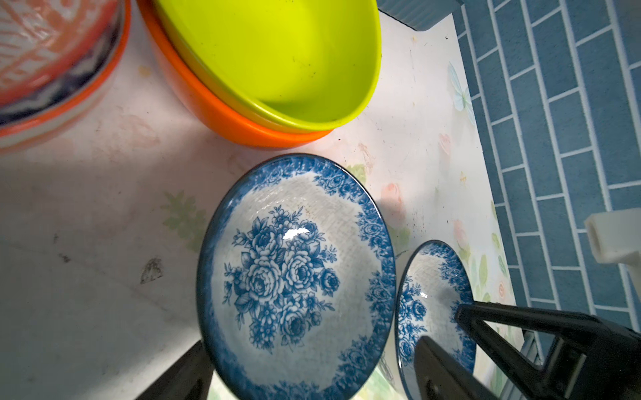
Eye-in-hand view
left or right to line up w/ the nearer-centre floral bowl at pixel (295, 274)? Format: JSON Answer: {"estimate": "left"}
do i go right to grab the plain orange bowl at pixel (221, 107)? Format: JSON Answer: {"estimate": false}
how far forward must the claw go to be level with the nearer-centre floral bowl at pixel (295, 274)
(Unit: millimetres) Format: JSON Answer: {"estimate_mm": 47}
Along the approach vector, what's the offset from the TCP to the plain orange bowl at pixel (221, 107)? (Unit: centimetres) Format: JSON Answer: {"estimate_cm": 3.9}
